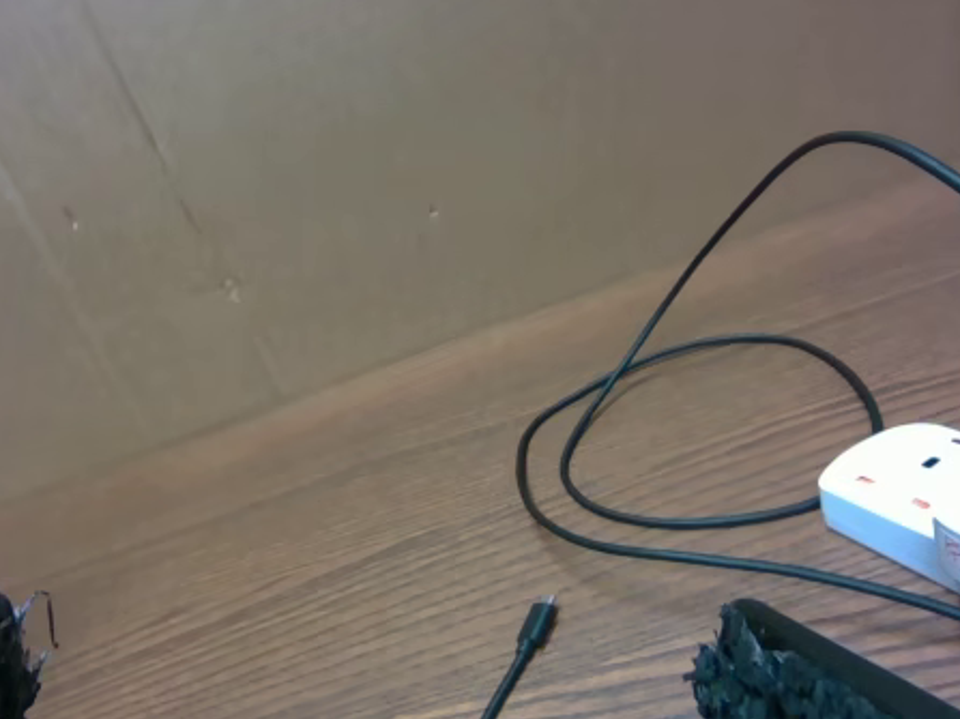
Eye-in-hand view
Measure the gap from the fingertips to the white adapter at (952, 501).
25.8 centimetres

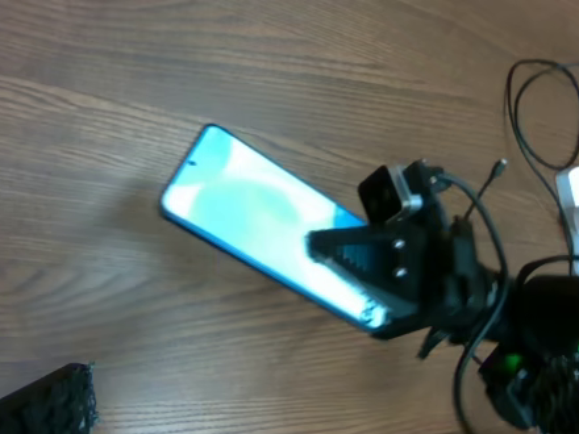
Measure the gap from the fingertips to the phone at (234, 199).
17.1 centimetres

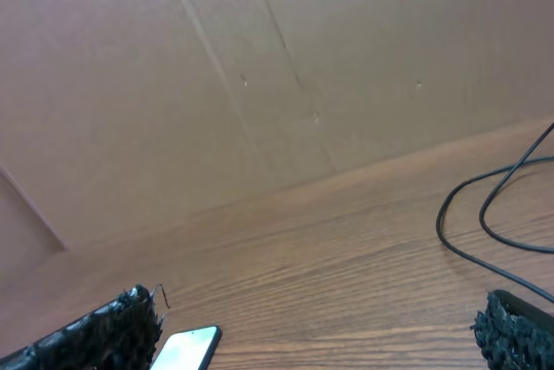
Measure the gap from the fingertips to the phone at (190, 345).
35.4 centimetres

